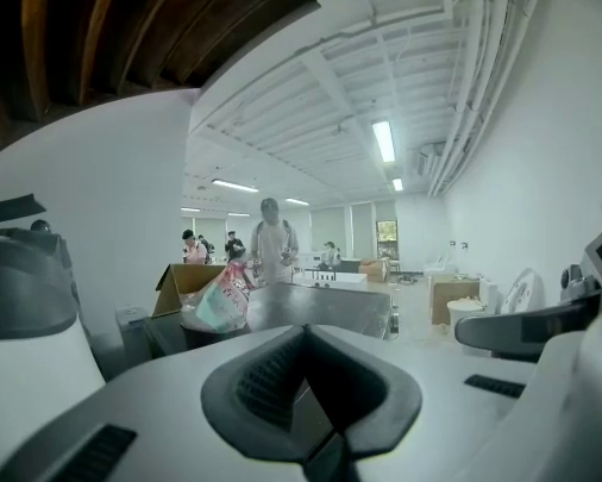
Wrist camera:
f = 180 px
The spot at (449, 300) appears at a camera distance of 2.25 metres.
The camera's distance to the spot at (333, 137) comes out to 2.62 metres.
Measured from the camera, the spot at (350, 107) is 1.72 metres away.
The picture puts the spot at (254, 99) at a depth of 1.69 metres.
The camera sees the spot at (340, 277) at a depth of 3.64 metres.
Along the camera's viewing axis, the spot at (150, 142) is 1.10 metres out.
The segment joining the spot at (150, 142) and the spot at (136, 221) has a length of 0.66 metres.
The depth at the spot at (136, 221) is 1.10 metres.
